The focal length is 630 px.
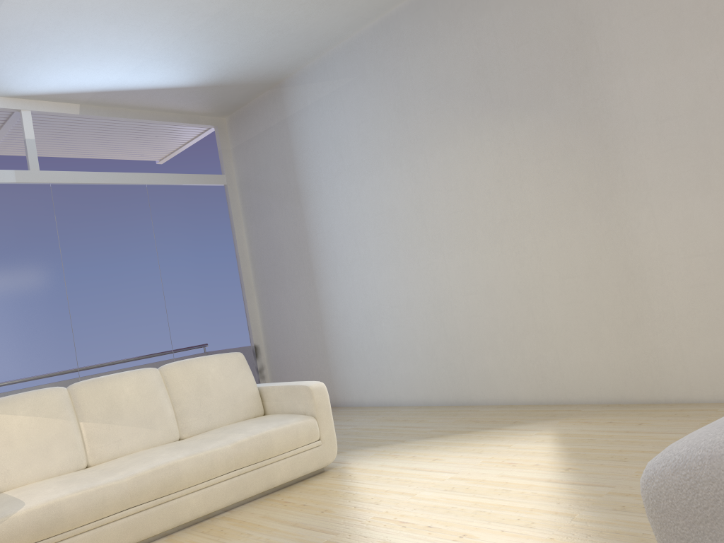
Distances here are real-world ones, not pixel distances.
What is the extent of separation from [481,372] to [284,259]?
281 centimetres

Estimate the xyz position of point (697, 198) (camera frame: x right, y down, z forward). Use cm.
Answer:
(212, -46, 397)

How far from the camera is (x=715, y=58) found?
383 cm

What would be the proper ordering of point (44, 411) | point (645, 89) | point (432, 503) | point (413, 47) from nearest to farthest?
point (432, 503) → point (44, 411) → point (645, 89) → point (413, 47)

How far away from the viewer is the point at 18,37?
497cm

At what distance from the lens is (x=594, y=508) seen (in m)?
2.62

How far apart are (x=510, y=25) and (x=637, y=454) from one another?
10.7 ft

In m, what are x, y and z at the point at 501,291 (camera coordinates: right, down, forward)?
(1.13, 0.16, 5.08)

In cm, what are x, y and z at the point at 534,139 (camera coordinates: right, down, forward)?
(130, -100, 475)

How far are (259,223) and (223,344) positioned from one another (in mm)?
1470

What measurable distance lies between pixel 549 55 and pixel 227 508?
377 cm

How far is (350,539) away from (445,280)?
3.03 metres

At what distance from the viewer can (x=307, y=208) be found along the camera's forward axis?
6745 millimetres

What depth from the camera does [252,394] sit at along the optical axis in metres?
4.38

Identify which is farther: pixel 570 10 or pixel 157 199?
pixel 157 199

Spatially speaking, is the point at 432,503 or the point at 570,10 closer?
the point at 432,503

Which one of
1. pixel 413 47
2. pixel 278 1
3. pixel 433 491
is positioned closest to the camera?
pixel 433 491

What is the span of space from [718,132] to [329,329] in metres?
4.05

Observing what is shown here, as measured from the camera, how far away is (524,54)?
4.74m

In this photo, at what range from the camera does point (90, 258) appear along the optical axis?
20.9 feet

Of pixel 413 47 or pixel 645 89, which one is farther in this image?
pixel 413 47

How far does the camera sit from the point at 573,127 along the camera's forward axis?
452cm

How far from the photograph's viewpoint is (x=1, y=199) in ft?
19.3
